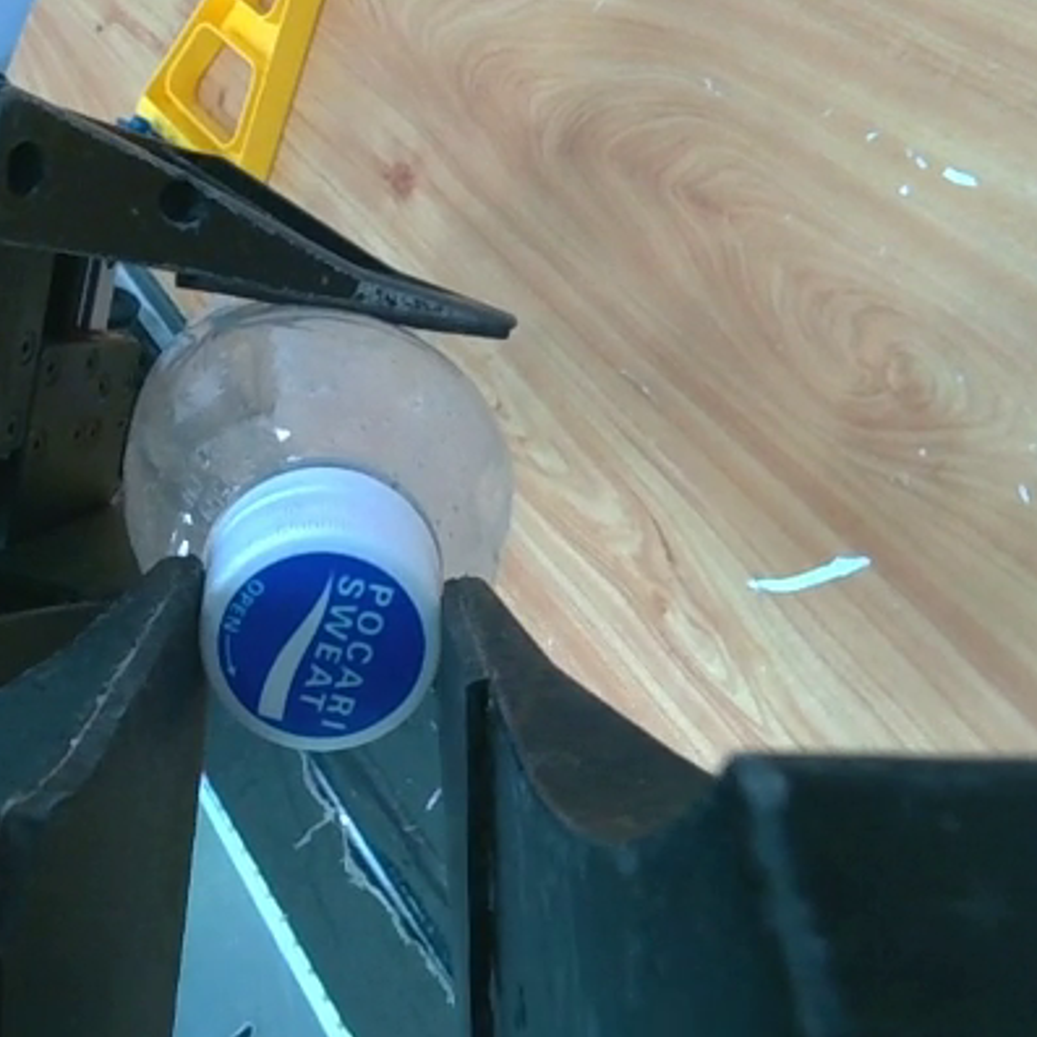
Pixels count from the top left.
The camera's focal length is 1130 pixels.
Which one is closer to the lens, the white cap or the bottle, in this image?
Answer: white cap
